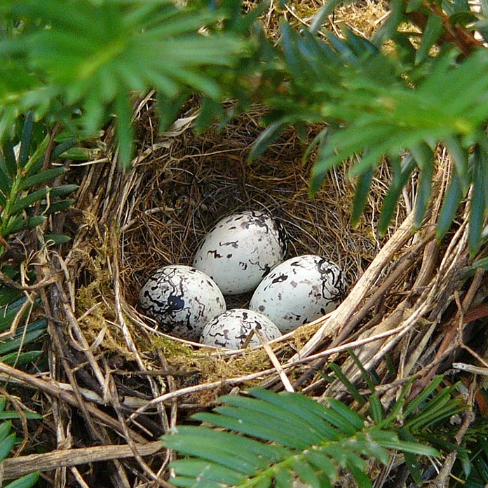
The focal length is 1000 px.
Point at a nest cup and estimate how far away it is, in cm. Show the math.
Location: (235, 189)
Endpoints: (134, 202), (349, 204)
Apparent size = √((349 - 134)² + (204 - 202)²) = 215 px
True size ≈ 5.8 cm
Depth = focal length · true size / apparent size = 1000 · 5.8 / 215 = 27.0 cm
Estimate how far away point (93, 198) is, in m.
0.233
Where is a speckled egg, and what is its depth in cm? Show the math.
Location: (299, 291)
Endpoints: (252, 309), (343, 273)
Apparent size = √((343 - 252)² + (309 - 273)²) = 98 px
True size ≈ 2.4 cm
Depth = focal length · true size / apparent size = 1000 · 2.4 / 98 = 24.5 cm
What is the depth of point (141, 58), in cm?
11.9
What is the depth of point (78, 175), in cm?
23.1
